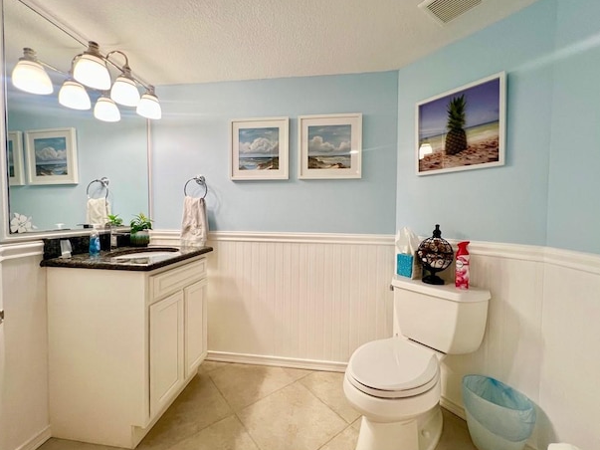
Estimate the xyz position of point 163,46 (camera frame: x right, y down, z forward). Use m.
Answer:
(-0.86, -1.12, 1.52)

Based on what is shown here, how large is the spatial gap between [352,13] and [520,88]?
3.08ft

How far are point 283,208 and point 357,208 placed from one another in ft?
1.87

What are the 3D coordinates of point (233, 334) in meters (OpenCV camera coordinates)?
(-0.54, 0.87, 1.97)

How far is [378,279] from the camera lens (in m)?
1.84

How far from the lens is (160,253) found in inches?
66.4

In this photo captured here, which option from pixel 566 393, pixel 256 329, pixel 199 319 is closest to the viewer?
pixel 566 393

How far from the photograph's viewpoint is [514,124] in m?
1.28

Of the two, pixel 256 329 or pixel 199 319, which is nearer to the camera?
pixel 199 319

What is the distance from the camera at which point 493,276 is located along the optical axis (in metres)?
1.37

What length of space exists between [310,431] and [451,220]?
145 centimetres

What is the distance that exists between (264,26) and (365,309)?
6.36 ft

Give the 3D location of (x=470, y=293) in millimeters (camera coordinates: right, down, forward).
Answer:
(883, 353, 1301)

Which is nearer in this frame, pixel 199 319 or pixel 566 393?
pixel 566 393

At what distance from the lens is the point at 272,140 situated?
189cm

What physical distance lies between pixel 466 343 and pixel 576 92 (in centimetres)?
127

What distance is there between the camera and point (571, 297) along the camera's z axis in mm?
1109

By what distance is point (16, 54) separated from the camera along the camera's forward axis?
1.12 meters

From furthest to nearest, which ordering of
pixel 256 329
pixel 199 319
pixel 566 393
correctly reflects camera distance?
pixel 256 329, pixel 199 319, pixel 566 393

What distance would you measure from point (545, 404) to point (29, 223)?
265 centimetres

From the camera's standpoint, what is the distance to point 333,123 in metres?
1.83

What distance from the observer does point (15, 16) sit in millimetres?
1122

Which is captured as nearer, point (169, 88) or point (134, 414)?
point (134, 414)
